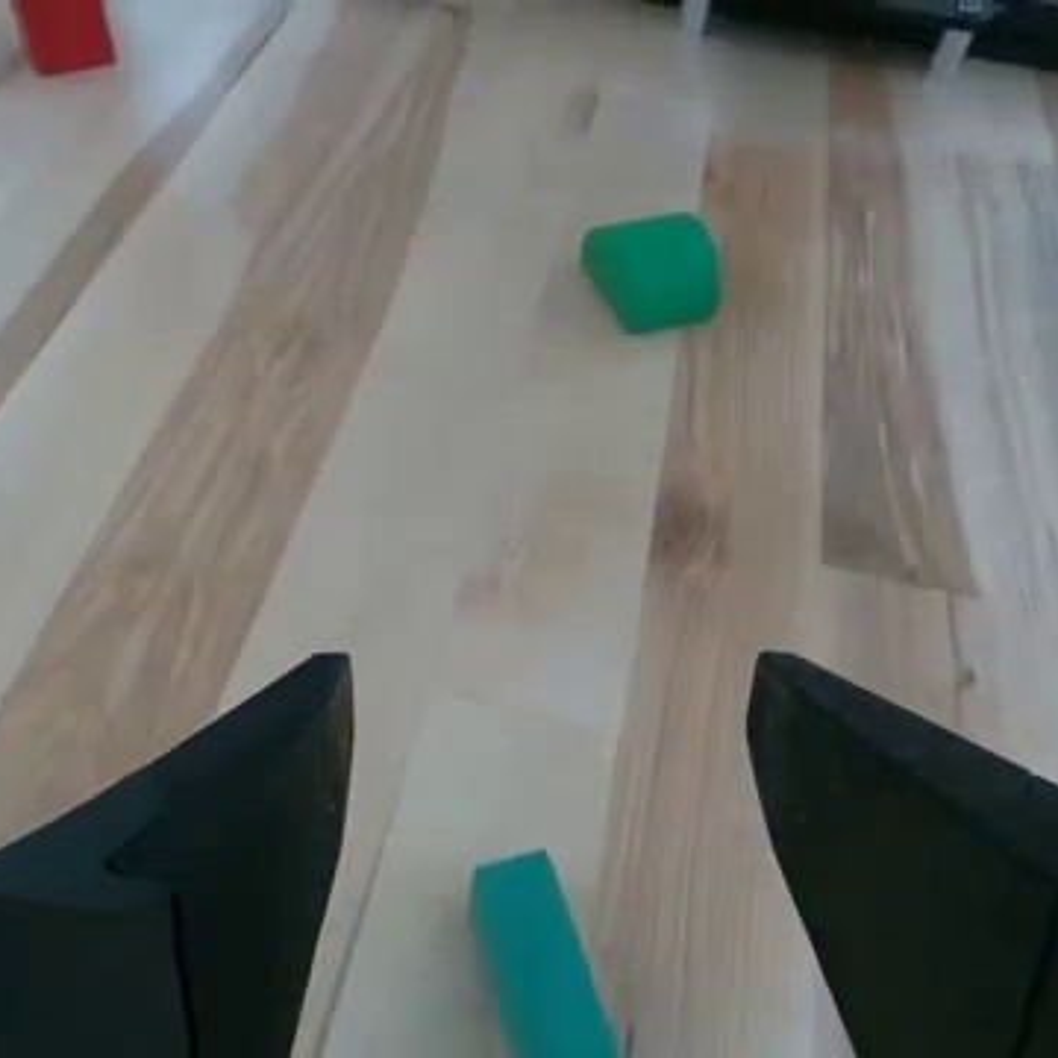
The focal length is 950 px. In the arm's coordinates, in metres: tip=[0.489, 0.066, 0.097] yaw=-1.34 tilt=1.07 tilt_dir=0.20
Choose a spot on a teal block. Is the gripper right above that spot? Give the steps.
Teal block: at (536, 941)
Going straight down, the gripper lands at: (502, 908)
Offset right in the picture: about 0.006 m
Offset up in the picture: about -0.005 m
Picture right, in the arm's axes = (cos(yaw), sin(yaw)) = (cos(-1.34), sin(-1.34)) = (0.229, -0.973)
Picture up, in the arm's axes = (-sin(yaw), cos(yaw)) = (0.973, 0.229)
Move = offset right * picture right + offset up * picture up = 0.006 * (0.229, -0.973) + (-0.005) * (0.973, 0.229) = (-0.003, -0.007) m
New position = tip + move = (0.489, 0.066) + (-0.003, -0.007) = (0.486, 0.059) m
Length of the move = sqrt((-0.003)^2 + (-0.007)^2) = 0.008 m
Lined up (within 0.02 m)? 0.008 < 0.02, so yes
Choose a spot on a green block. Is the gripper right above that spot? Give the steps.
Green block: at (648, 265)
Going straight down, the gripper lands at: (502, 908)
Offset right in the picture: about 0.049 m
Offset up in the picture: about 0.189 m
Picture right, in the arm's axes = (cos(yaw), sin(yaw)) = (cos(-1.34), sin(-1.34)) = (0.229, -0.973)
Picture up, in the arm's axes = (-sin(yaw), cos(yaw)) = (0.973, 0.229)
Move = offset right * picture right + offset up * picture up = 0.049 * (0.229, -0.973) + 0.189 * (0.973, 0.229) = (0.195, -0.004) m
New position = tip + move = (0.489, 0.066) + (0.195, -0.004) = (0.684, 0.062) m
Length of the move = sqrt(0.195^2 + (-0.004)^2) = 0.195 m
Lined up (within 0.02 m)? 0.195 >= 0.02, so no
